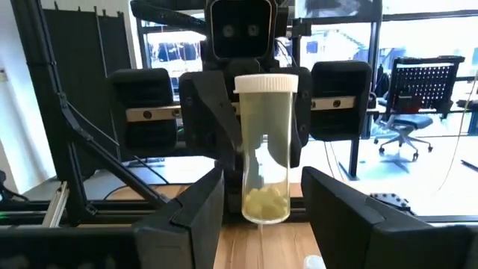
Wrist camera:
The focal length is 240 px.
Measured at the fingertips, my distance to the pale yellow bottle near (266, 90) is 38 mm.
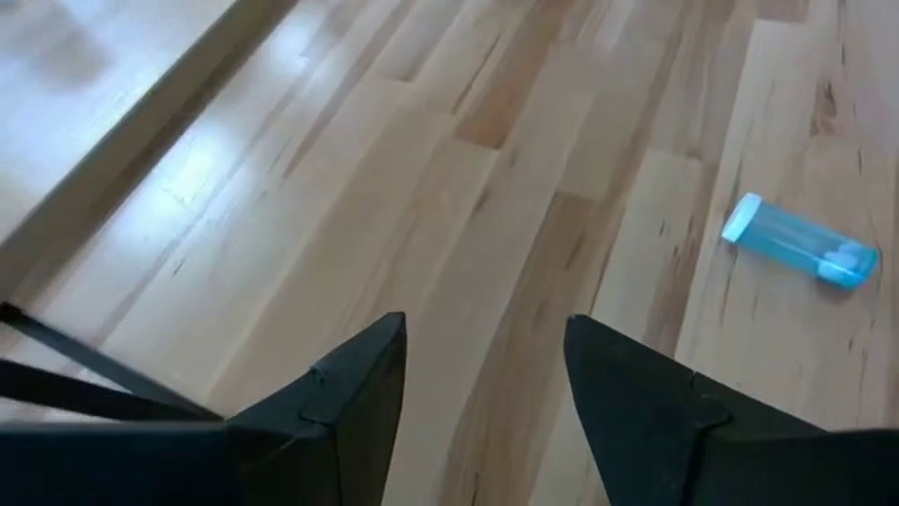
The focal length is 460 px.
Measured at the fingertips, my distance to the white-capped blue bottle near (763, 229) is 197 mm.
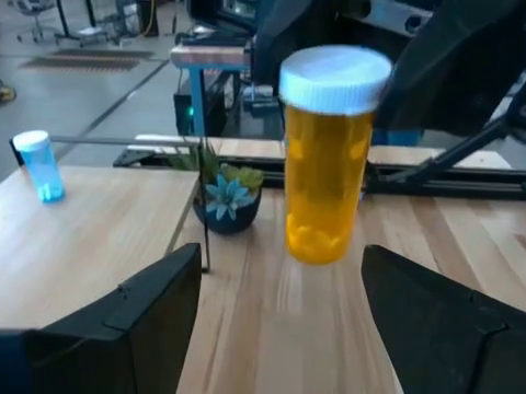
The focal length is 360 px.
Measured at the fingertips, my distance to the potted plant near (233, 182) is 345 mm.
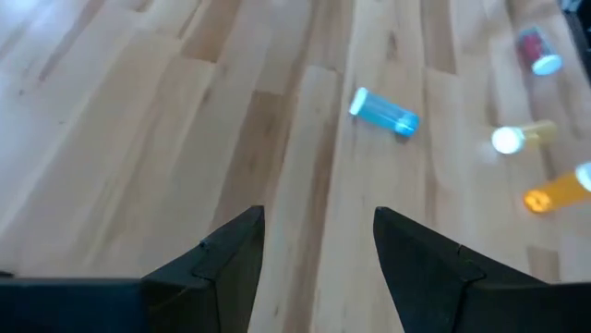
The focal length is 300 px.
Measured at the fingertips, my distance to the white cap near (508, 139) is 278 mm.
